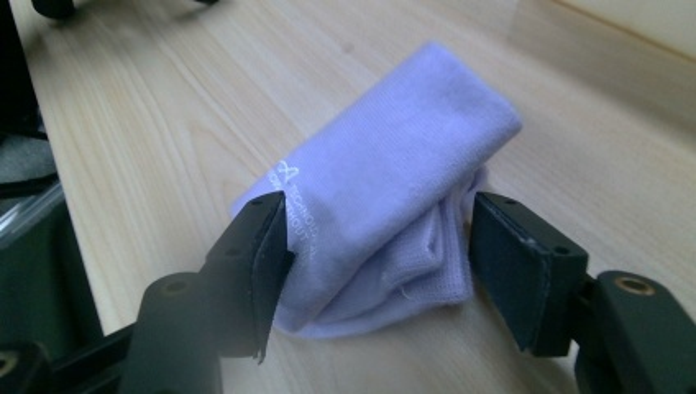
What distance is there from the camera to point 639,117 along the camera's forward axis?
0.375 ft

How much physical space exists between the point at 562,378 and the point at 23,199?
1707mm

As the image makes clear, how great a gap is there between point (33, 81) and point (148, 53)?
3.67 inches

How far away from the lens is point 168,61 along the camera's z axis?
0.201m

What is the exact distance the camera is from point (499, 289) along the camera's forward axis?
0.261 feet

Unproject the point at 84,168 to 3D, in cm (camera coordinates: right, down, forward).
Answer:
(-13.6, -1.5, 18.3)

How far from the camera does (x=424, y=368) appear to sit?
10.2cm

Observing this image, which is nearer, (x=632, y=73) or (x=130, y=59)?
(x=632, y=73)

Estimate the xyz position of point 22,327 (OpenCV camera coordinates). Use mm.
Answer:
(-225, 90, 245)

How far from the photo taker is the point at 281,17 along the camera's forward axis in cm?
18.9

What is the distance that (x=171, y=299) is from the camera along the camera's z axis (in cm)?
6.1

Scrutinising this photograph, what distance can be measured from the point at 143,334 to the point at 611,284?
0.251 ft

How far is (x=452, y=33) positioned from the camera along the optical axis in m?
0.151

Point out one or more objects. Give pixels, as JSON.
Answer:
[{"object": "folded lavender cloth", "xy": [394, 173]}]

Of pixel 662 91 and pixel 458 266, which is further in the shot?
pixel 662 91

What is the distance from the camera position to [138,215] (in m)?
0.159

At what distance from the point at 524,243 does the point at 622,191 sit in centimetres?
6.2
